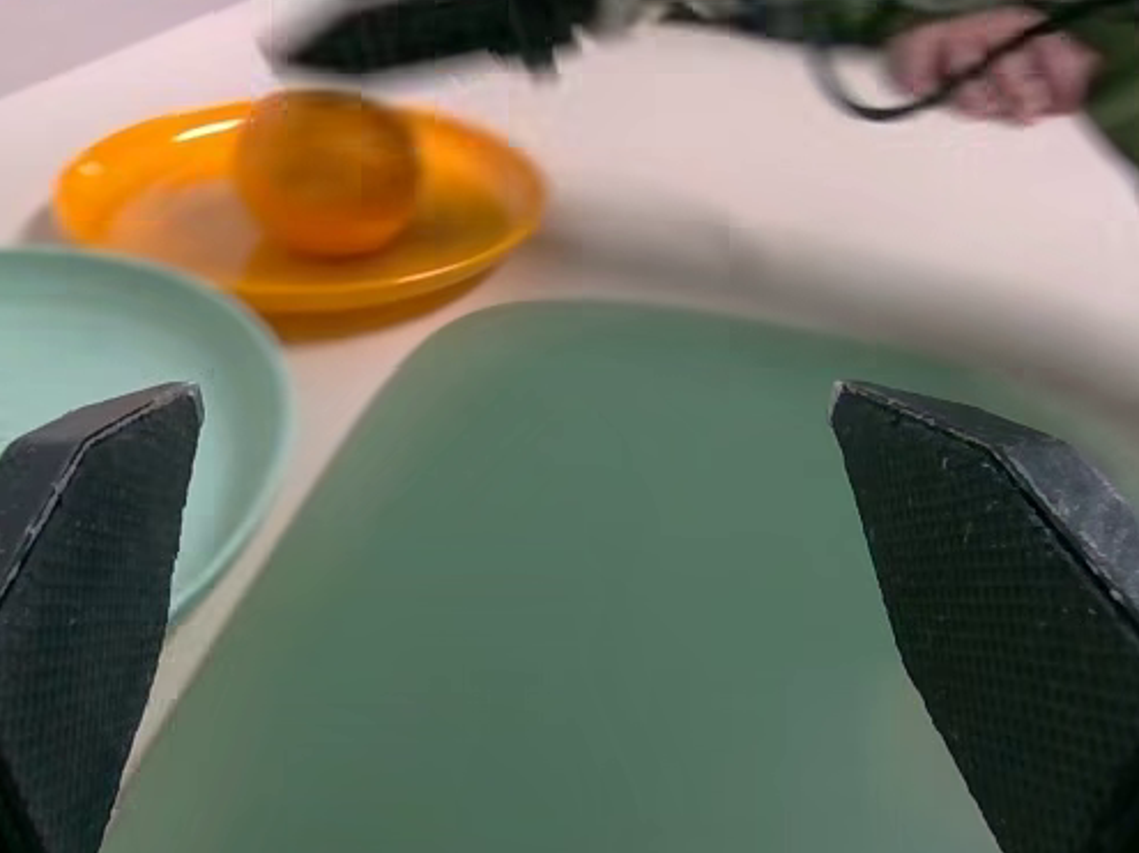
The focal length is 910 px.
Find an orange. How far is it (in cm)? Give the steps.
Pixel: (325, 157)
Edges: (235, 173), (419, 173)
Apparent size = 419 − 235 = 184 px
Actual size ≈ 6.8 cm
Depth = focal length × actual size ÷ apparent size = 910 × 6.8 ÷ 184 = 33.6 cm
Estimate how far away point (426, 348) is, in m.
0.30
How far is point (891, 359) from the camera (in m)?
0.31
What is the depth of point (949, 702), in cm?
8.0
